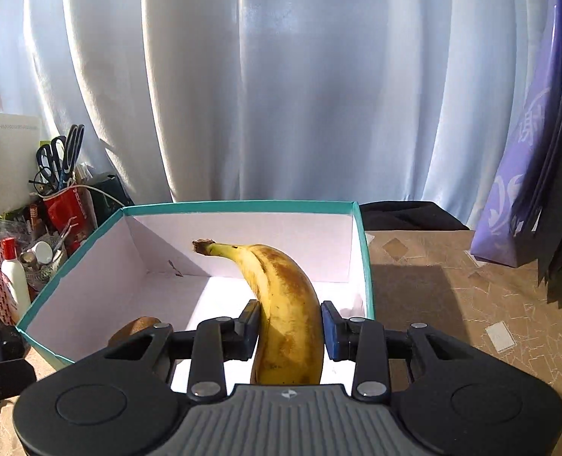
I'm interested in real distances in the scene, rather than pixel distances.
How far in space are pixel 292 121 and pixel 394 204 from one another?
0.813 feet

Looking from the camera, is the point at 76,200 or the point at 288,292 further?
the point at 76,200

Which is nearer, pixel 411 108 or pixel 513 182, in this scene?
pixel 513 182

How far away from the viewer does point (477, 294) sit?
0.910 feet

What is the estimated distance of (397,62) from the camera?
0.361 meters

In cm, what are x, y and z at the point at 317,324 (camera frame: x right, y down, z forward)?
(1.5, 4.1, 11.3)

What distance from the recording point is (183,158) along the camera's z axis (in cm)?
44.7

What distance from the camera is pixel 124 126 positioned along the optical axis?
1.341ft

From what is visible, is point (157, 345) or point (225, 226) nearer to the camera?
point (157, 345)

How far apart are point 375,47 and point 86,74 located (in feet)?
1.565

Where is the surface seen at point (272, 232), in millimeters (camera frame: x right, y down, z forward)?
(-10, 5, 305)

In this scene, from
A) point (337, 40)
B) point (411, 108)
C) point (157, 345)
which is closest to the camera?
point (157, 345)

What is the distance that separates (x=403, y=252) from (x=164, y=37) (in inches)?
18.34

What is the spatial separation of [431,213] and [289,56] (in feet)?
1.206

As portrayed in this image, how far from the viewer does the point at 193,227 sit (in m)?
0.320

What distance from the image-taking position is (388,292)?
0.305 m

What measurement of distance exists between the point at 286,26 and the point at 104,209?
0.476m

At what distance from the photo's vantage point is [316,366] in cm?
10.4

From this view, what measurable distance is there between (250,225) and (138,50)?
0.355 meters

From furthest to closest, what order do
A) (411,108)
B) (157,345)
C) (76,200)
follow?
(76,200), (411,108), (157,345)

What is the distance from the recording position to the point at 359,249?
22.8 cm

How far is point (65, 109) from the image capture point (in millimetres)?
450

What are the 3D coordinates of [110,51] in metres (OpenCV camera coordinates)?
(-0.287, -0.299, 0.337)
